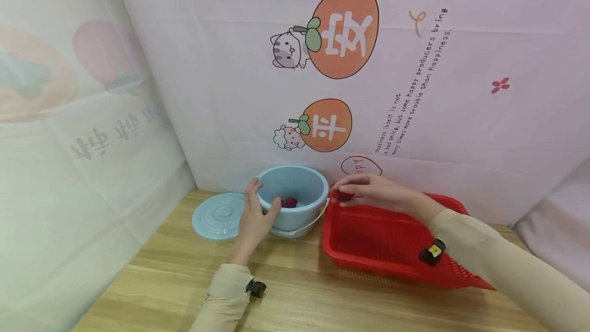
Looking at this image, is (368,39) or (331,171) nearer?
(368,39)

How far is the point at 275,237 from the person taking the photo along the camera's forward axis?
1.968 feet

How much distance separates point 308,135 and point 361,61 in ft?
0.710

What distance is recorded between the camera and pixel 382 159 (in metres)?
0.573

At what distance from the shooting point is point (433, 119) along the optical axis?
0.485 m

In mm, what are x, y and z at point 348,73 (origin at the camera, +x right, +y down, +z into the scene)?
(119, -208, 444)

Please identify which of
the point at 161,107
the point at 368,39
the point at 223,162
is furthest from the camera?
the point at 223,162

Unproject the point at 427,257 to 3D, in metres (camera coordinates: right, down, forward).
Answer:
(0.240, 0.177, 0.380)

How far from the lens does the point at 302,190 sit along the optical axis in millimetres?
668

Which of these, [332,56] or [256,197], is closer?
[332,56]

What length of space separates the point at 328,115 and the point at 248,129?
0.208 m

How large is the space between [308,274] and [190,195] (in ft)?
1.596

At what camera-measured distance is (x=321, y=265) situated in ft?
1.763

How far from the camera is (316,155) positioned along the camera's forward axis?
603 millimetres

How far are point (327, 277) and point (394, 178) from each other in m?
0.337

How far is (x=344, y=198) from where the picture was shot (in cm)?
46.2

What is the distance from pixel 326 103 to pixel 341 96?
0.125ft

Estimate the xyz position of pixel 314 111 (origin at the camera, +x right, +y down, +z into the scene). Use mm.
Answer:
(59, -143, 520)

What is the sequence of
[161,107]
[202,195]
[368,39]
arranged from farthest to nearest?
[202,195], [161,107], [368,39]

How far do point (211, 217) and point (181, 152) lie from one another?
0.245m

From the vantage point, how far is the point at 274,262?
0.544 metres

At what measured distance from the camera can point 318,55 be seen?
43.7cm
